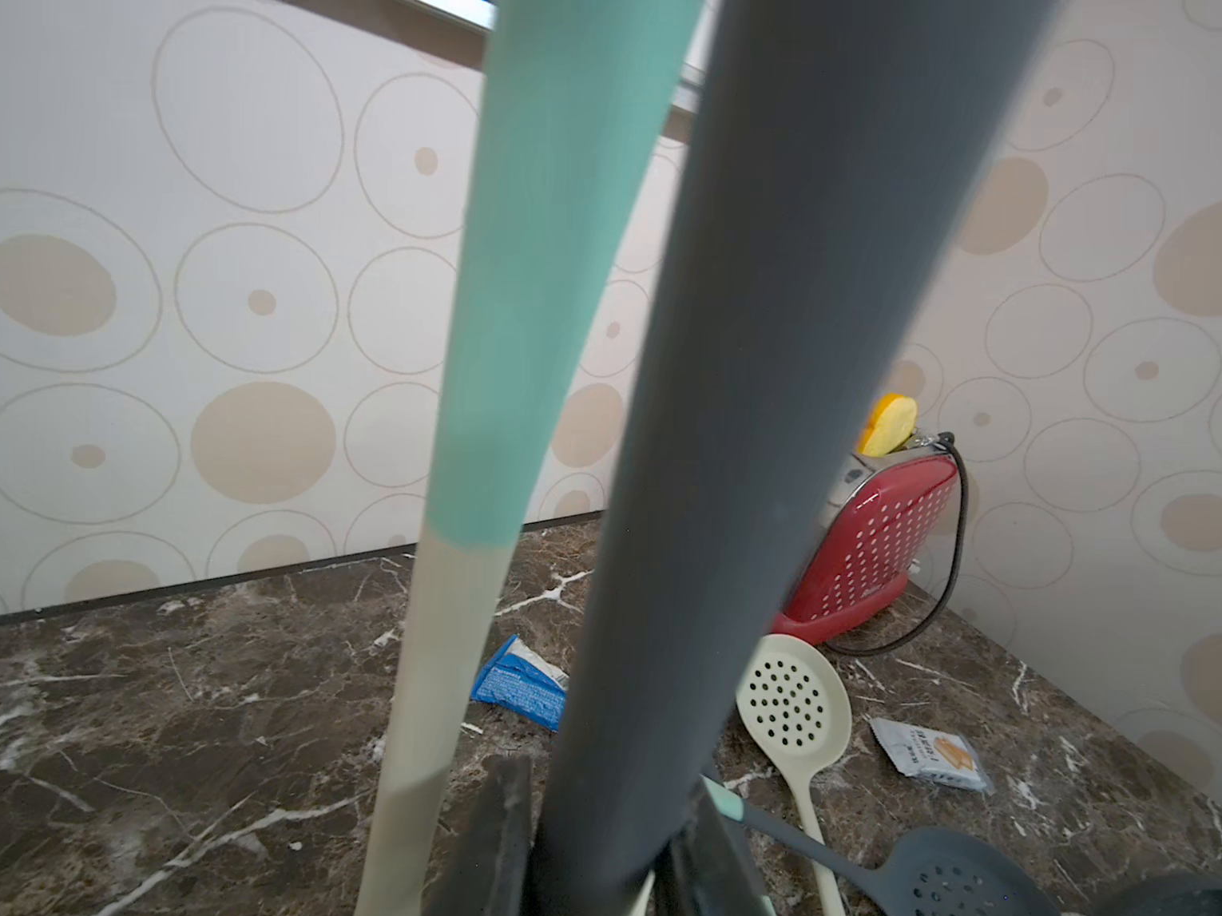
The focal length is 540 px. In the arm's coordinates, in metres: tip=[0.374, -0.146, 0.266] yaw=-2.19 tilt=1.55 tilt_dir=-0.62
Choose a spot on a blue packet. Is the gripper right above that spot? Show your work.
Blue packet: at (519, 680)
Spot straight below the gripper: below the image
Error right in the image ~ 0.004 m
Error up in the image ~ 0.232 m
Image right, in the arm's axes = (cos(yaw), sin(yaw)) = (cos(-2.19), sin(-2.19)) = (-0.580, -0.814)
Image up, in the arm's axes = (-sin(yaw), cos(yaw)) = (0.814, -0.580)
Move = error right * image right + error up * image up = 0.004 * (-0.580, -0.814) + 0.232 * (0.814, -0.580) = (0.187, -0.138) m
New position = tip + move = (0.374, -0.146) + (0.187, -0.138) = (0.561, -0.284) m
Length of the move = sqrt(0.187**2 + (-0.138)**2) = 0.232 m
Lined up (within 0.02 m)? 0.232 >= 0.02, so no
